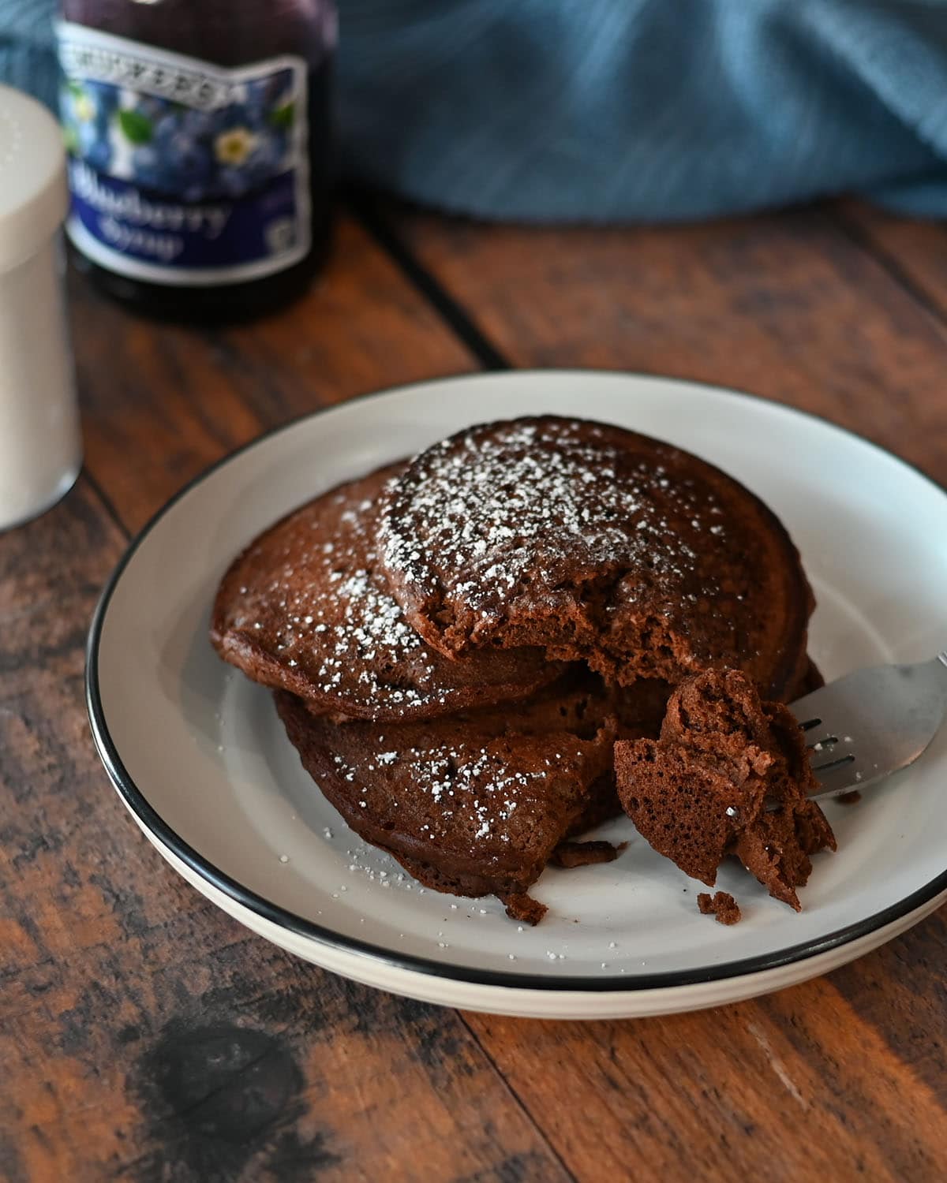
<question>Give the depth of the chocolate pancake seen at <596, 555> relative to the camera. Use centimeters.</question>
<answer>45.7</answer>
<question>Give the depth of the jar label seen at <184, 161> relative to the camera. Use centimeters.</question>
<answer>59.1</answer>
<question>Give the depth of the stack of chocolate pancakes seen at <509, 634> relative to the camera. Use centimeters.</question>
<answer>45.0</answer>
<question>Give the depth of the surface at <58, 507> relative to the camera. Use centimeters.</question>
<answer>57.4</answer>
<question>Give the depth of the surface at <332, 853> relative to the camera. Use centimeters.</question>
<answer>45.9</answer>
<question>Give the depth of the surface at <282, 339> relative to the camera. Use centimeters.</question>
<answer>64.3</answer>
